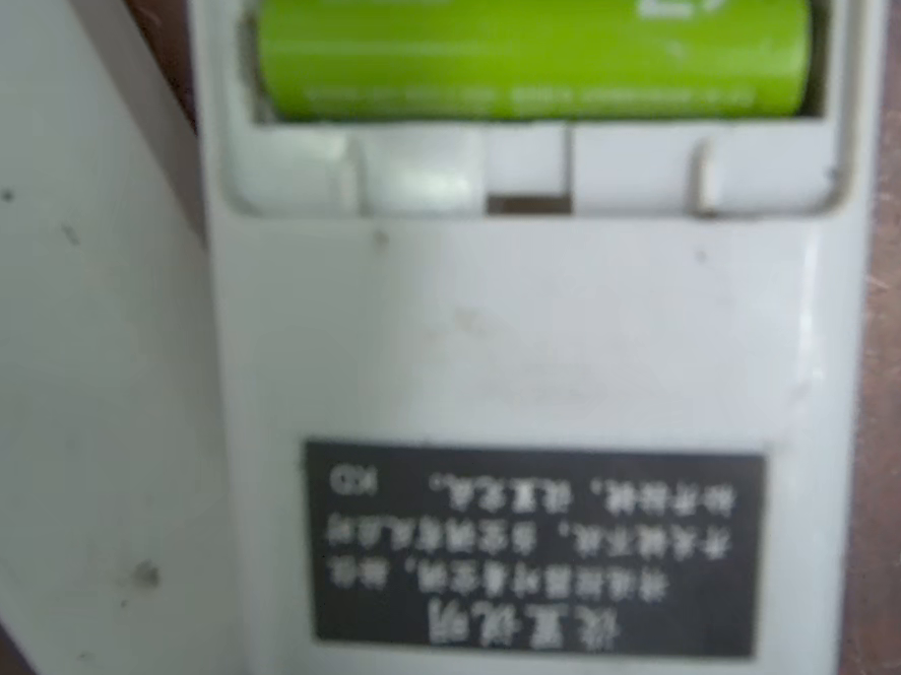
(1) Measure longest side of the label at (467, 550). Reply in plain English.
Solution: About 3.6 cm, I think.
(2) For a two-finger grasp, how wide is the label at (467, 550)? Reply in plain English.
Solution: 1.6 cm, roughly.
